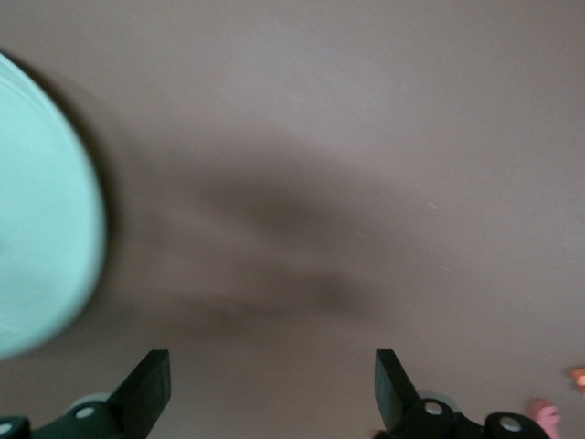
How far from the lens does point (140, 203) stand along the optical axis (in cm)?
22.2

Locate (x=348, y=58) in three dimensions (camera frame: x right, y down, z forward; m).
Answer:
(0.030, -0.094, 0.201)

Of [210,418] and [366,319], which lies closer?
[366,319]

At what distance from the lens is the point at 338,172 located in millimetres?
218

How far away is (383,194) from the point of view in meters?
0.22

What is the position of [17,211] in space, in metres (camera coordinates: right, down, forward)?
(-0.171, -0.007, 0.216)

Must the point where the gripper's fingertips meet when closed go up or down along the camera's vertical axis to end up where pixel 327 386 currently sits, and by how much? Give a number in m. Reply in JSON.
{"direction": "down", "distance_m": 0.057}

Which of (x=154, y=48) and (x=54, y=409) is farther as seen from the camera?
(x=54, y=409)

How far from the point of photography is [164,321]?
0.24 metres

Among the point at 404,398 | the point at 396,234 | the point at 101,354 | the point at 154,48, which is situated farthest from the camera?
the point at 101,354

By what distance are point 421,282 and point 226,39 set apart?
0.634ft

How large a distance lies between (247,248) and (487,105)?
0.559ft

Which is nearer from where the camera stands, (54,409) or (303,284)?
(303,284)

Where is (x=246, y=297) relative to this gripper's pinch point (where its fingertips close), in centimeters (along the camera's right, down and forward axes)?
(-2.3, -1.2, 7.5)

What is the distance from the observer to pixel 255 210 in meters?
0.22

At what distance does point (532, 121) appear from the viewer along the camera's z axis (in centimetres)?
21.1

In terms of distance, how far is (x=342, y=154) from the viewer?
0.707ft

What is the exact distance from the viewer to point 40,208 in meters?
0.21

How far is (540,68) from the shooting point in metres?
0.20

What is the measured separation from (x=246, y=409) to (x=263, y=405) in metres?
0.01

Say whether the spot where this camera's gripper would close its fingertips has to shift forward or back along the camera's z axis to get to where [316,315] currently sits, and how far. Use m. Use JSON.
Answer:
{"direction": "forward", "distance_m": 0.079}

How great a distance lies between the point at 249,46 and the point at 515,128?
16.6 cm

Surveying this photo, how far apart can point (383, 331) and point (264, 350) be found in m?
0.09

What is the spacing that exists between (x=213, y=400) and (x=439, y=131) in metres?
0.24

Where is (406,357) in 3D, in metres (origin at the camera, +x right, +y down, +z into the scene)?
(0.080, 0.096, 0.253)

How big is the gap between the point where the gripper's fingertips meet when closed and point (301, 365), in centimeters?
9.9

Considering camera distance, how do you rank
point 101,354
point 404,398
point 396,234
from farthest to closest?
point 101,354 → point 396,234 → point 404,398
